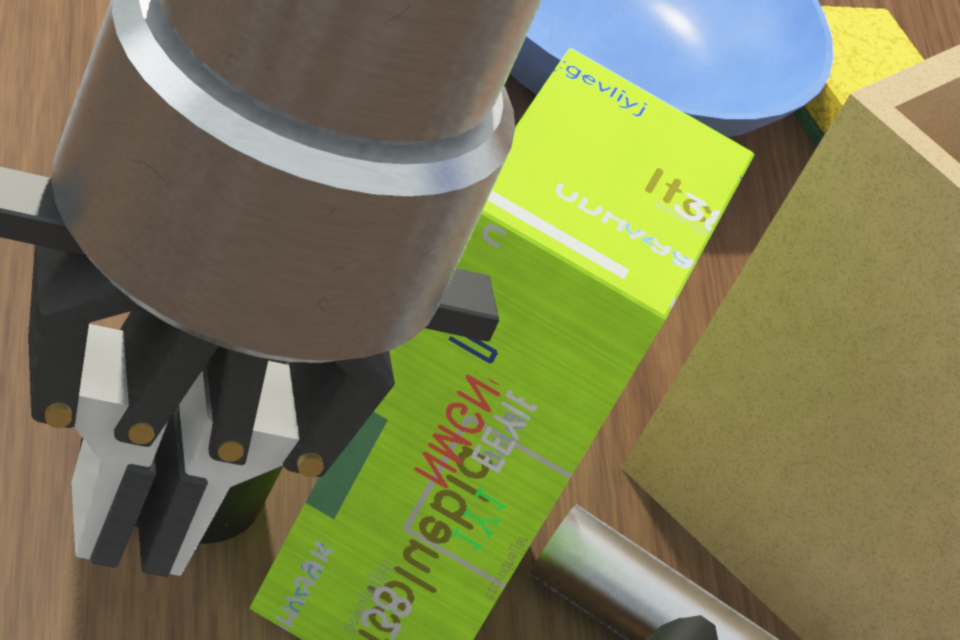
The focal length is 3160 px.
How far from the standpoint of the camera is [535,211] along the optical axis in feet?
2.813

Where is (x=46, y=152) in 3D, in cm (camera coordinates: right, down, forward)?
(-14.7, -5.7, 106.9)

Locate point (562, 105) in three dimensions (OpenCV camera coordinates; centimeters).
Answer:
(2.4, -6.1, 90.0)

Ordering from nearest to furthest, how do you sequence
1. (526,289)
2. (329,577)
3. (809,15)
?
(526,289), (329,577), (809,15)

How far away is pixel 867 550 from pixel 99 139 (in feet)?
1.784

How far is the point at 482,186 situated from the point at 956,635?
0.522 m

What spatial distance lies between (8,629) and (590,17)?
1.477 ft

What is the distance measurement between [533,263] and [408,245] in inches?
13.36

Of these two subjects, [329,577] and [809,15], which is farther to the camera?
[809,15]

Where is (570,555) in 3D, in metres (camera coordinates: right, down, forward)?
(0.028, 0.074, 0.994)

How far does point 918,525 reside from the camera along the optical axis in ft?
3.278

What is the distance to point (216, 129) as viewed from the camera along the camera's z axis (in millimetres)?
497

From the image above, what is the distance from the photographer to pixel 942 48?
53.72 inches

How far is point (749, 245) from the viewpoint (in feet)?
3.925

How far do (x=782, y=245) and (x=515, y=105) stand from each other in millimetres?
225

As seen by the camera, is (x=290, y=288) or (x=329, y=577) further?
(x=329, y=577)

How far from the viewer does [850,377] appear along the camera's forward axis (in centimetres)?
99.9

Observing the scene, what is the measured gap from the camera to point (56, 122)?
108.3cm

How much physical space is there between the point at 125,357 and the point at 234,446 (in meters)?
0.026

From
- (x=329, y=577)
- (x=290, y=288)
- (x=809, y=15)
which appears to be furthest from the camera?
(x=809, y=15)

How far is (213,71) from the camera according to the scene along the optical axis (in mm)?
500

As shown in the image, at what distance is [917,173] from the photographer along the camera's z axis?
3.153 feet
